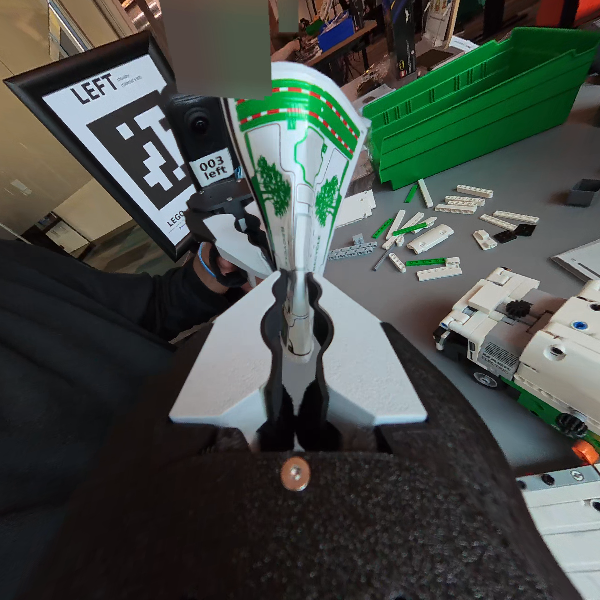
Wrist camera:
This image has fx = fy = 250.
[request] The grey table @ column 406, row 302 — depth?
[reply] About 317mm.
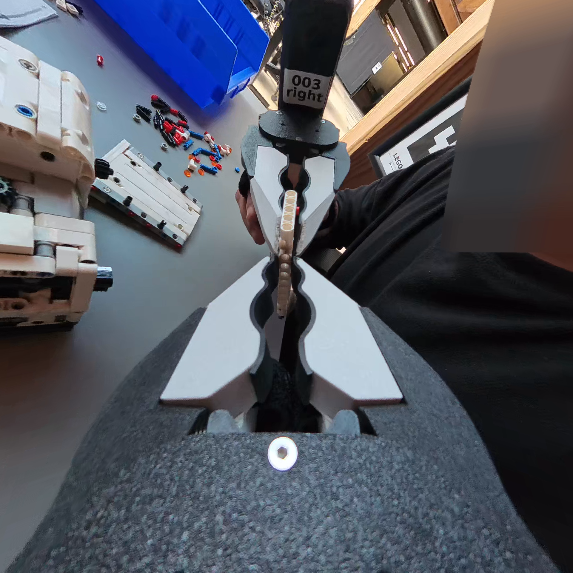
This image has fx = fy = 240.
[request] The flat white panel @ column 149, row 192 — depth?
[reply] About 239mm.
